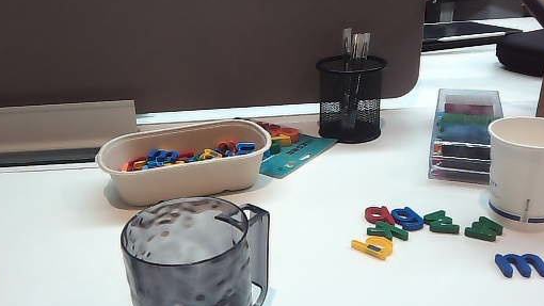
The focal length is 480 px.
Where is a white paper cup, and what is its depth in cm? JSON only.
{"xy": [530, 172], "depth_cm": 40.2}
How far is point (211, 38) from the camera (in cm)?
68.7
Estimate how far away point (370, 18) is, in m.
0.67
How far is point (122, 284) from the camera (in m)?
0.39
